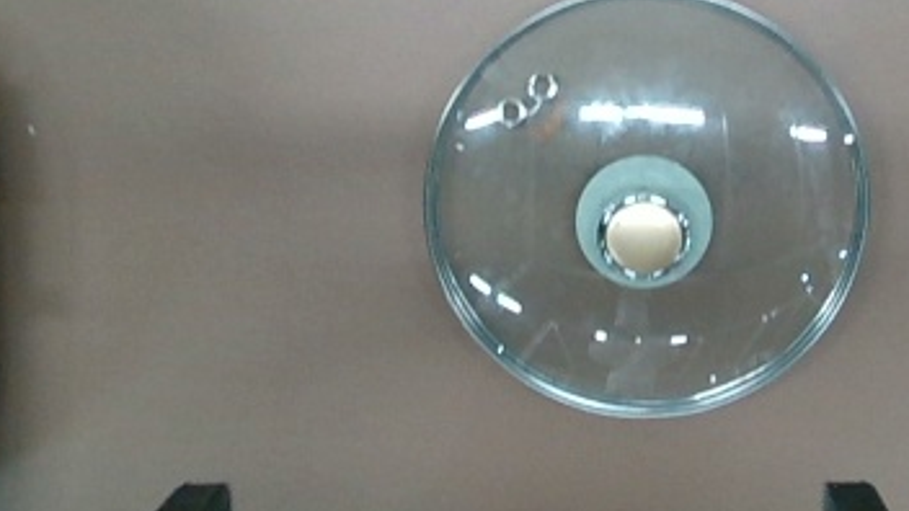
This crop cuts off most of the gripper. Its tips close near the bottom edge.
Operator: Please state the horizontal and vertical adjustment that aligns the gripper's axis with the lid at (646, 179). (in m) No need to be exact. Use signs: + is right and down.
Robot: 0.04, -0.01
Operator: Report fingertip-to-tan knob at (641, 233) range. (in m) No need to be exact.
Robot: 0.33
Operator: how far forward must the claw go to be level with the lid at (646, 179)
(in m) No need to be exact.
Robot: 0.35
